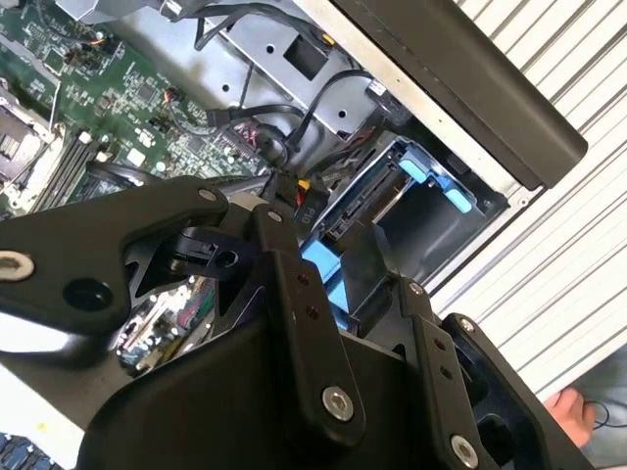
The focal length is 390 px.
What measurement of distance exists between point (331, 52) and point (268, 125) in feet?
0.347

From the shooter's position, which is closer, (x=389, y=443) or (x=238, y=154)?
(x=389, y=443)

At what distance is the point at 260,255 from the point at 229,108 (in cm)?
27.7

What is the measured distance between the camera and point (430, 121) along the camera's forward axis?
18.6 centimetres

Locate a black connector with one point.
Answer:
(304, 200)

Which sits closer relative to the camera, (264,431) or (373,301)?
(264,431)

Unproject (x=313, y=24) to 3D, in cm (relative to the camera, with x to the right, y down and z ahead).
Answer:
(0.0, -12.1, 22.3)

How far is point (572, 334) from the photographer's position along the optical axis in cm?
41.2

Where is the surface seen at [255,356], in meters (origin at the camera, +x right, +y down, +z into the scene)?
(-0.011, 0.023, 0.074)

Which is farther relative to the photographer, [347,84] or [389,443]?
[347,84]

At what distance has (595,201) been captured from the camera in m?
0.364

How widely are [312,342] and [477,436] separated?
0.120 feet

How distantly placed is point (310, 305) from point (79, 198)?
0.341 m

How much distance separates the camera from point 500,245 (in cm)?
38.3

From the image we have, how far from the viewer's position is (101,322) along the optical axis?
6.0 cm

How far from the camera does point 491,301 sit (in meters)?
0.403

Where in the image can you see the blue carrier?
[318, 258]

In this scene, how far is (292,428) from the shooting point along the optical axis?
0.200 ft

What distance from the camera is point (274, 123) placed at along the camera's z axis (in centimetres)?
33.9
